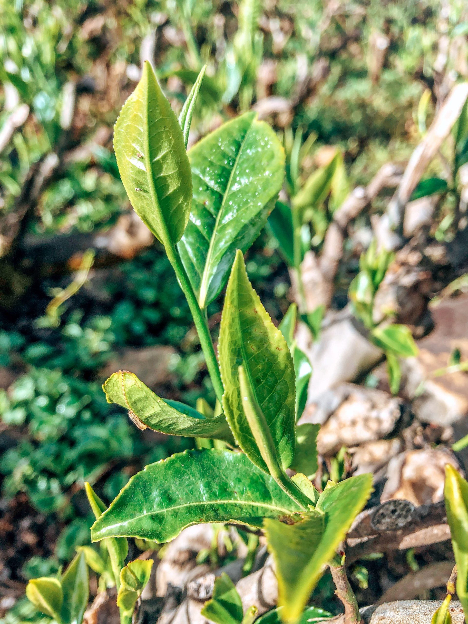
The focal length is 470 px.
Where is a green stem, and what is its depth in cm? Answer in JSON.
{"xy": [197, 319], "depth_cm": 13.7}
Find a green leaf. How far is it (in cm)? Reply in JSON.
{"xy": [258, 365], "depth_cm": 11.2}
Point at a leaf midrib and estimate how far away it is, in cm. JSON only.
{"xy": [206, 504], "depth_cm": 12.1}
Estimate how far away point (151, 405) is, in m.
0.116
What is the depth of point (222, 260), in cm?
14.2
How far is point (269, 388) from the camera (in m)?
0.114
